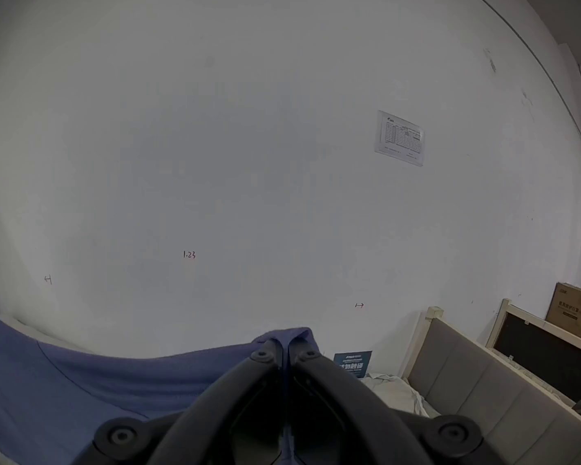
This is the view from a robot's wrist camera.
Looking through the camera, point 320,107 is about 688 mm away.
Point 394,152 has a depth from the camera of 759 mm.
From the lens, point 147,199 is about 632 mm away.
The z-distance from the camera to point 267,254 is 725 mm.
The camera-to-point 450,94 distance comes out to 768 mm.
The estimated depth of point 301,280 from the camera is 760 mm.
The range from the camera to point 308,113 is 685 mm.
